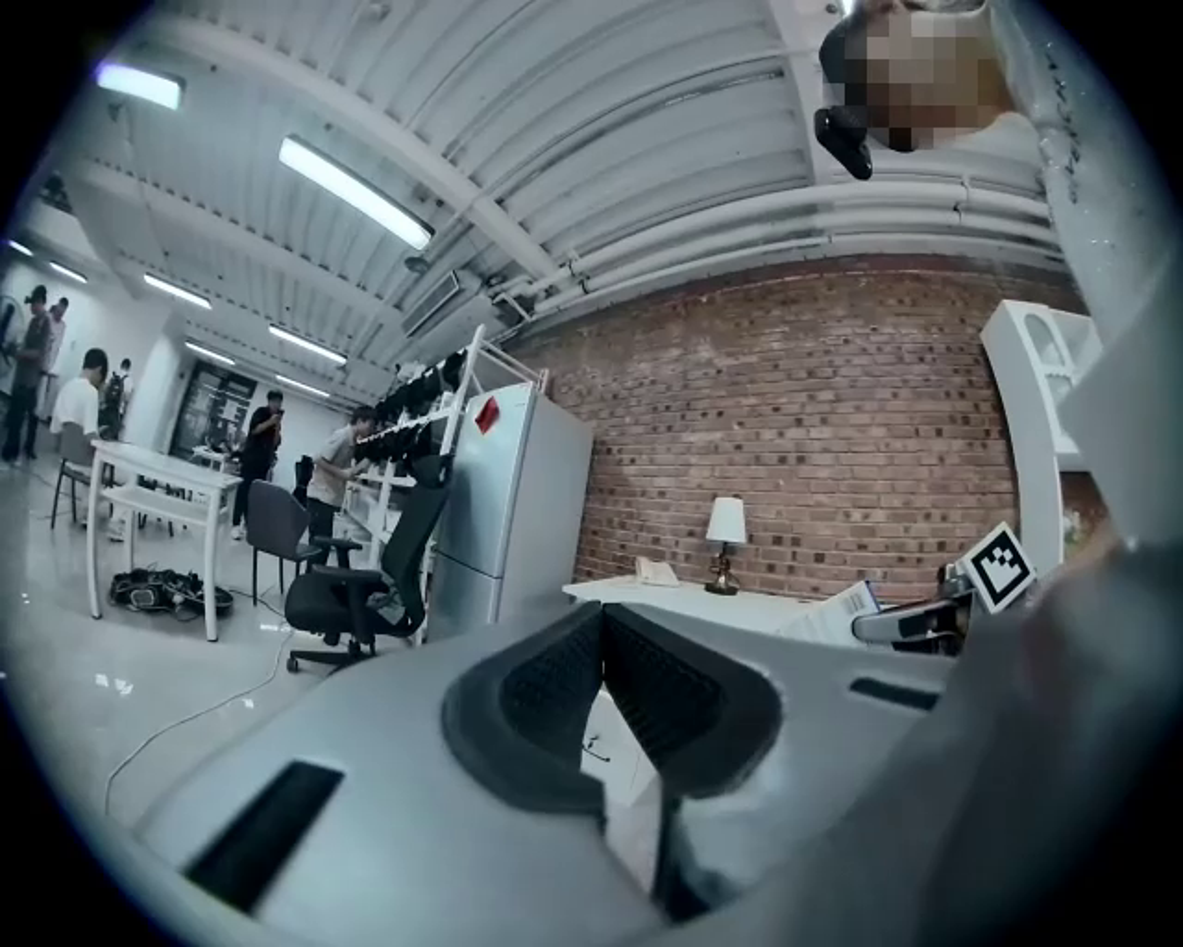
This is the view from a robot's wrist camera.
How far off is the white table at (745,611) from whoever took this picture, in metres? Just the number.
0.752
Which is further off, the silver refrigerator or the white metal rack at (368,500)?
white metal rack
